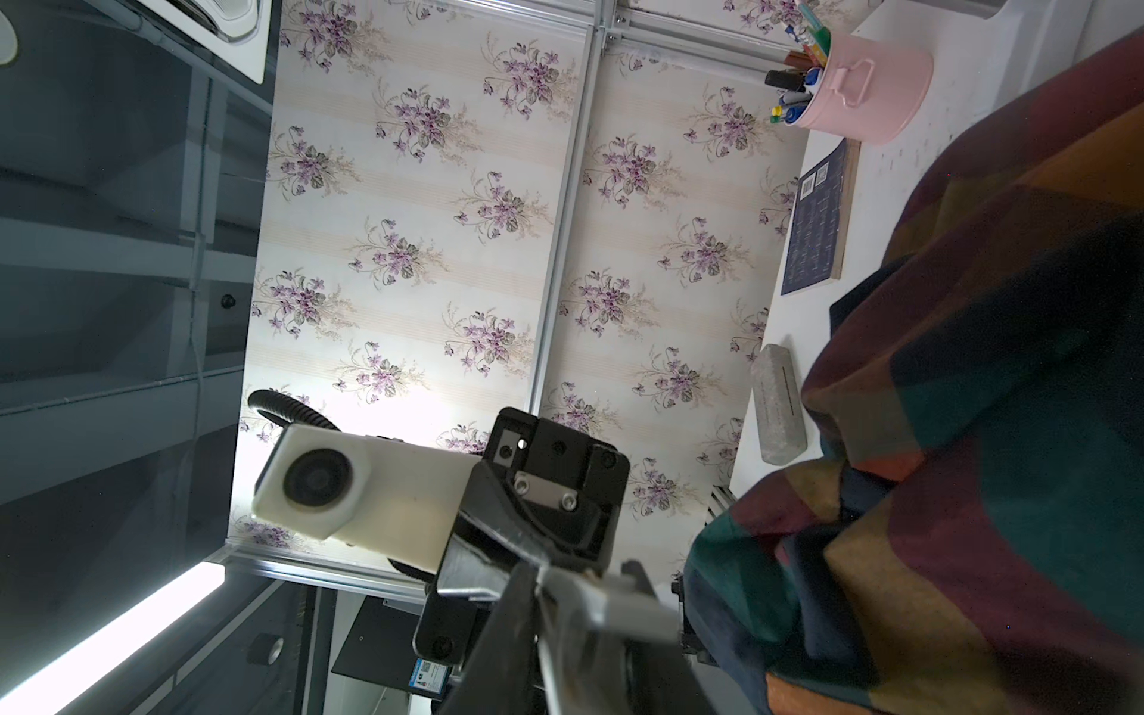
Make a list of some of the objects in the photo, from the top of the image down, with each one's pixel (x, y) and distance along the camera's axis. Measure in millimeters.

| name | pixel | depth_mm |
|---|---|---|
| pen | [783, 80] | 465 |
| pink pencil bucket | [869, 91] | 439 |
| dark blue calendar | [820, 218] | 575 |

